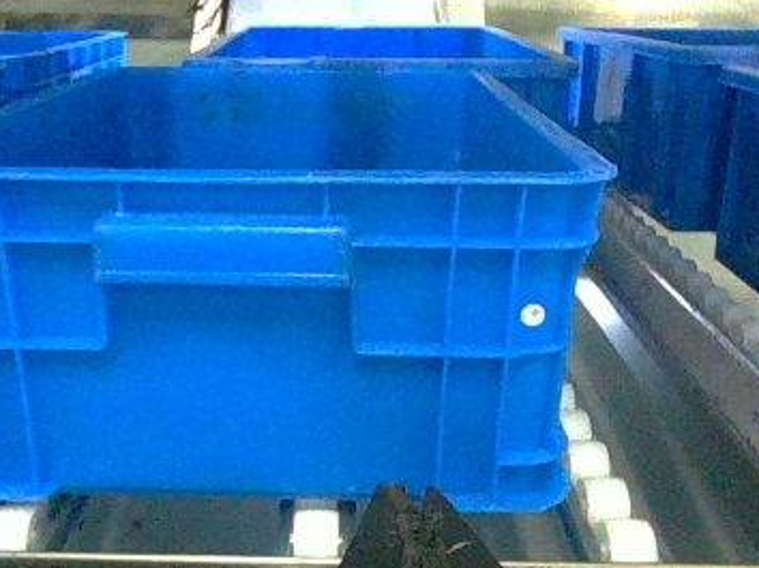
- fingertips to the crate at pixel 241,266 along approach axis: 234 millimetres.
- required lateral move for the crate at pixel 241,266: Left.
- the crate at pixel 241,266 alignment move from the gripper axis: Left 45 millimetres and down 82 millimetres.
